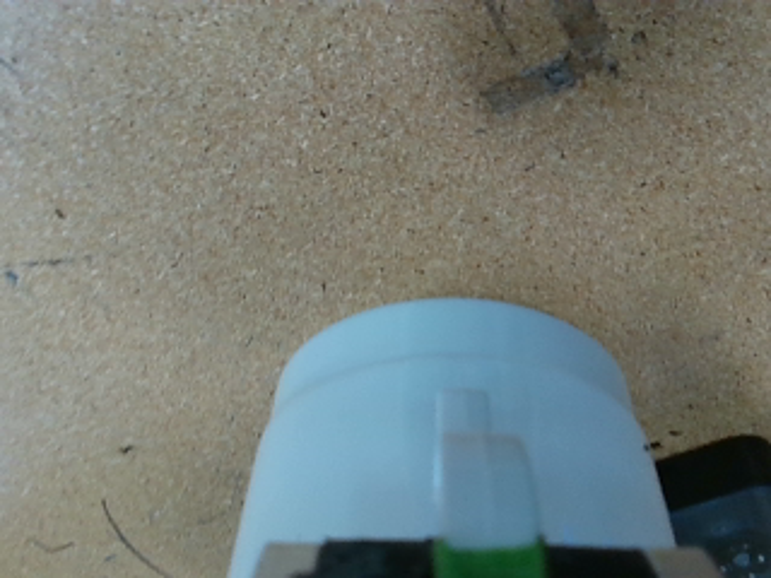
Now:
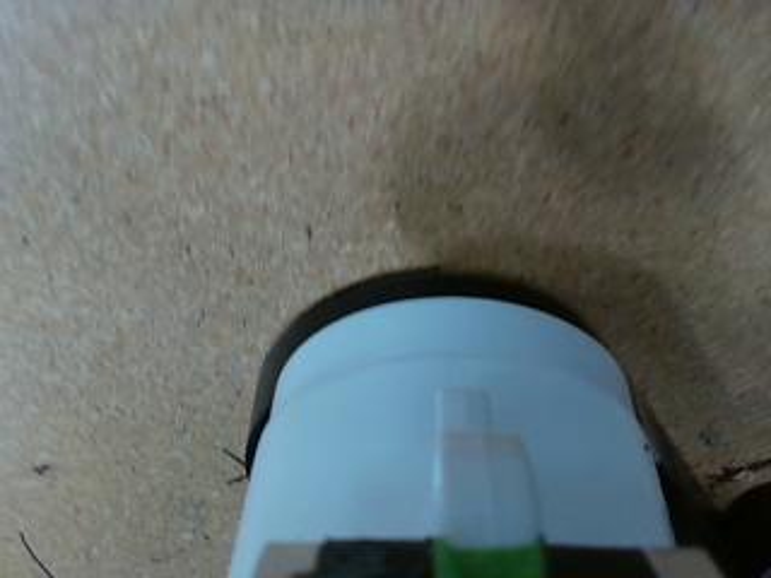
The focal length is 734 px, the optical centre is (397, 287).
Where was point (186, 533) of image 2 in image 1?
[227, 499]
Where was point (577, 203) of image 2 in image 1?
[498, 268]
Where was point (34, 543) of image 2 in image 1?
[112, 507]
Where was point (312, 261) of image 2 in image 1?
[325, 304]
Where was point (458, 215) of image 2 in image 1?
[422, 275]
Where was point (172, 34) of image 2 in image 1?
[244, 172]
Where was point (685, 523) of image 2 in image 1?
hidden
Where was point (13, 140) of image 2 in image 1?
[138, 230]
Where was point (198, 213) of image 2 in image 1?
[252, 274]
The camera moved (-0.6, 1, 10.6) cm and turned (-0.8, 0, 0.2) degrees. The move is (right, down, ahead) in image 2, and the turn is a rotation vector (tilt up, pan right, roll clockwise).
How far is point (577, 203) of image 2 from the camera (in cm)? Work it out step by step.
In image 1: (498, 268)
Lens distortion: small
With the camera's turn undone = (498, 268) rotated by (0.8, 0, -0.2) degrees = (498, 257)
Shift in x = 498 - 577 = -79 px
Pixels from centre = 498 - 397 = 101 px
Depth = (focal length × move right - pixels from centre × move ahead) / shift = (734 × (-0.6) - 101 × 10.6) / (-79) = (-440.4 - 1070.6) / (-79) = -1511 / (-79) = 19.1 cm
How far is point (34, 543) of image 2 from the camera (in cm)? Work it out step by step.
In image 1: (112, 507)
Lens distortion: small
With the camera's turn undone = (112, 507) rotated by (0.8, 0, -0.2) degrees = (114, 497)
Shift in x = 114 - 34 = 80 px
Pixels from centre = 114 - 397 = -283 px
Depth = (focal length × move right - pixels from centre × move ahead) / shift = (734 × (-0.6) - (-283) × 10.6) / 80 = (-440.4 - (-2999.8)) / 80 = 2559.4 / 80 = 32.0 cm
